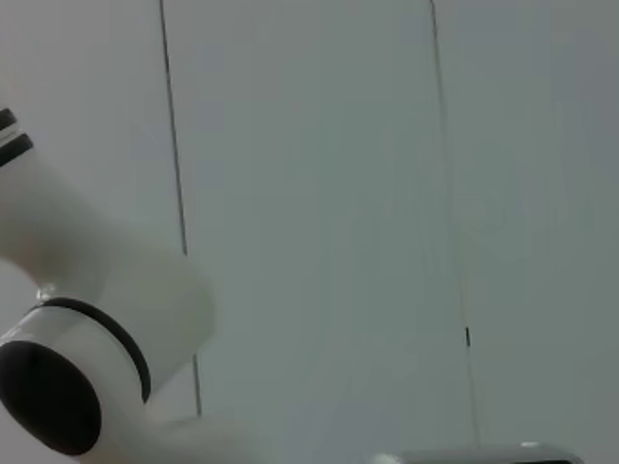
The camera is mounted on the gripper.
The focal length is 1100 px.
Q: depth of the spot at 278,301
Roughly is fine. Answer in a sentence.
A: The z-distance from the camera to the spot at 278,301 is 1.4 metres.
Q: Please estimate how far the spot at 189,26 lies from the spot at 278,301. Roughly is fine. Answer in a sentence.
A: The segment joining the spot at 189,26 and the spot at 278,301 has a length of 0.4 metres.
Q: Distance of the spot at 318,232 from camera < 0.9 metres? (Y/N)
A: N.
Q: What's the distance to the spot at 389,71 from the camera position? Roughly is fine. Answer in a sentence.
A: Seen from the camera, the spot at 389,71 lies at a depth of 1.5 metres.
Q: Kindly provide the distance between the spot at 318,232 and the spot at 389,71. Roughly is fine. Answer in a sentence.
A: The straight-line distance between the spot at 318,232 and the spot at 389,71 is 0.2 metres.
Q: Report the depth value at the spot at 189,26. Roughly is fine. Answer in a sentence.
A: The spot at 189,26 is at a depth of 1.5 metres.
